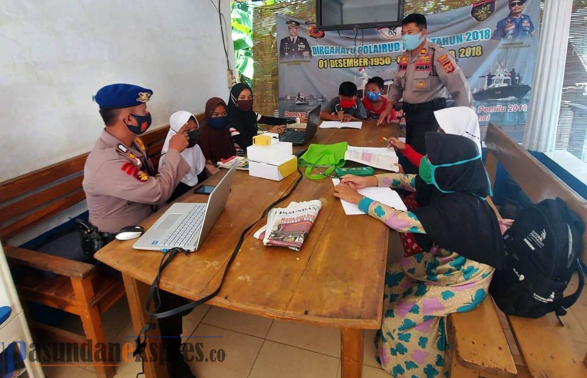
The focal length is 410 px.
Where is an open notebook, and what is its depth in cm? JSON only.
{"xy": [374, 195], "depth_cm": 157.1}
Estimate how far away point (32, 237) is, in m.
1.882
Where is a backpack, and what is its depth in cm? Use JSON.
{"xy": [540, 261], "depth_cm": 124.6}
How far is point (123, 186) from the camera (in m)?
1.491
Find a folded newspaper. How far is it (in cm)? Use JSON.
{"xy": [289, 224], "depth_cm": 133.5}
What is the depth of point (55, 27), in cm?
196.5
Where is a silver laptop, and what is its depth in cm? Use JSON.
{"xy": [186, 220], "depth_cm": 140.8}
